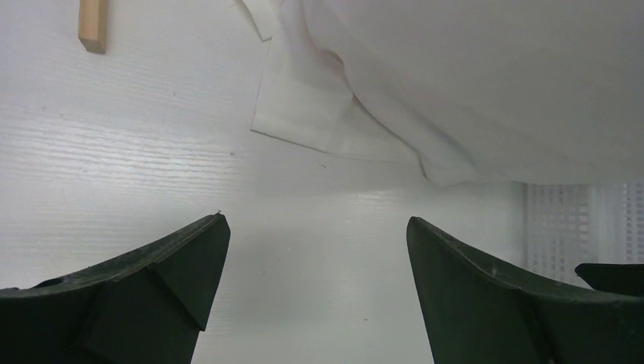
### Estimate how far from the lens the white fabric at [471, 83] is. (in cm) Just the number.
19.4

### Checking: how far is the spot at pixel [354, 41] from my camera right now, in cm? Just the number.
23.0

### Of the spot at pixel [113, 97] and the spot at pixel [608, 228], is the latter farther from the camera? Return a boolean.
True

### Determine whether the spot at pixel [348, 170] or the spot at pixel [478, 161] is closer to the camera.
spot at pixel [478, 161]

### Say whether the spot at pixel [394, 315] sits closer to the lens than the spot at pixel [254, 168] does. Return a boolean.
False

